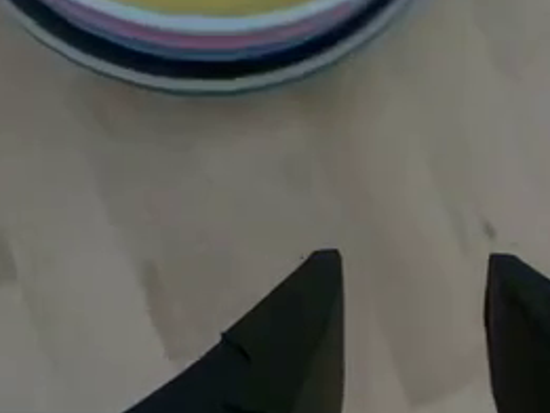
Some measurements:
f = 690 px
real distance the surface at <439, 325> to the surface at <279, 207> (cm):
8.4
real distance the surface at <460, 186> to the surface at <119, 340> (cm):
15.5
real distance the surface at <213, 163> to the surface at <521, 178> (cm):
13.3
which farther the surface at <215, 43> or the surface at <213, 163>:
surface at <213, 163>
camera depth of the surface at <279, 207> (cm):
28.8
the surface at <460, 186> depth value (cm):
29.0
depth of the surface at <119, 340> (cm):
28.6
